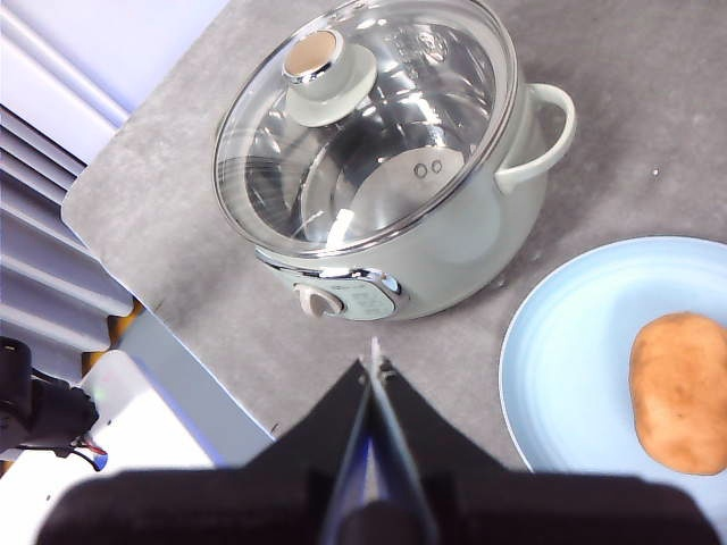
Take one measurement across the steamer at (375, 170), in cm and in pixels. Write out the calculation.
True size: about 22.3 cm
Edges: (269, 266), (514, 47)
Apparent size = sqrt((514 - 269)^2 + (266 - 47)^2) = 329 px
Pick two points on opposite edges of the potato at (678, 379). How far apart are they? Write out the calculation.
True size: about 9.0 cm
Edges: (678, 312), (678, 470)
Apparent size = 470 - 312 = 158 px
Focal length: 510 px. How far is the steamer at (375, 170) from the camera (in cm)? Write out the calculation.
Depth = focal length * true size / apparent size = 510 * 22.3 / 329 = 34.6 cm
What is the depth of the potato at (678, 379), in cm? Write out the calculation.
Depth = focal length * true size / apparent size = 510 * 9.0 / 158 = 29.1 cm
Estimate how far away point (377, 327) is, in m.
0.448
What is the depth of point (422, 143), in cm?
47.6
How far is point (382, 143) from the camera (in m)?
0.488
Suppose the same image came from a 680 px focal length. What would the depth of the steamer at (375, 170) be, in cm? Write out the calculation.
Depth = focal length * true size / apparent size = 680 * 22.3 / 329 = 46.1 cm
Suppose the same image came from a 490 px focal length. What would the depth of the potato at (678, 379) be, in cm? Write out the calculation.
Depth = focal length * true size / apparent size = 490 * 9.0 / 158 = 27.9 cm
